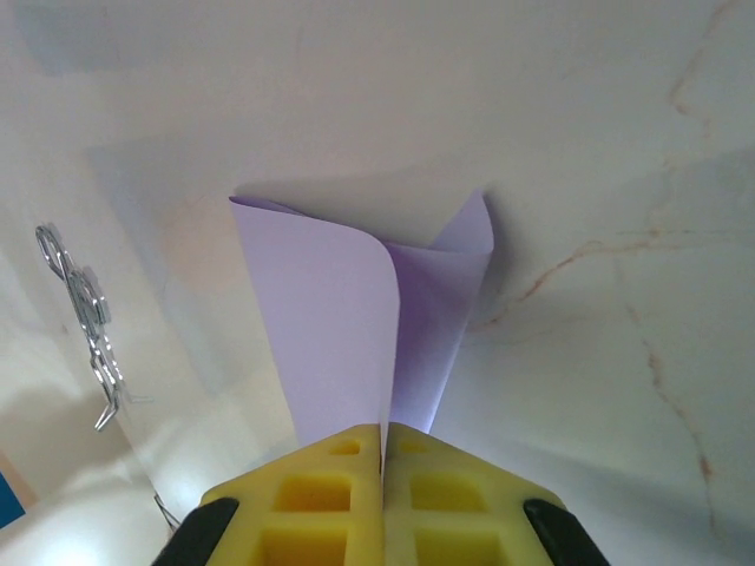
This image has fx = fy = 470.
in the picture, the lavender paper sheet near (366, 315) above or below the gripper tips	above
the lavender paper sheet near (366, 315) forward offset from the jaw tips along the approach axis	22 mm
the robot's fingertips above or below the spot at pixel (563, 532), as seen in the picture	above
